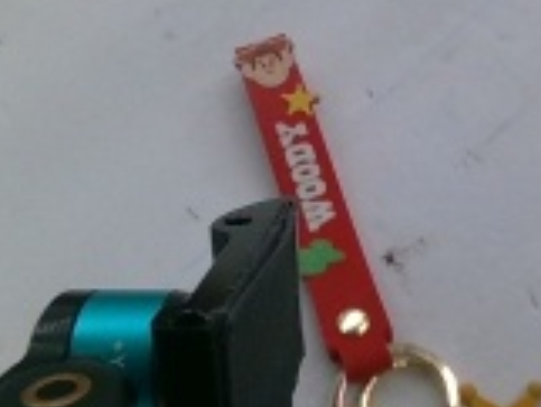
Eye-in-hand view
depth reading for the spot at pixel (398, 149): 21.1 cm
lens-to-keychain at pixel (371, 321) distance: 17.7 cm
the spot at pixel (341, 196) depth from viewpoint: 19.6 cm
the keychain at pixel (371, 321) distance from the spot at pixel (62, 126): 11.5 cm
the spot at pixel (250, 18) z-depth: 24.8 cm
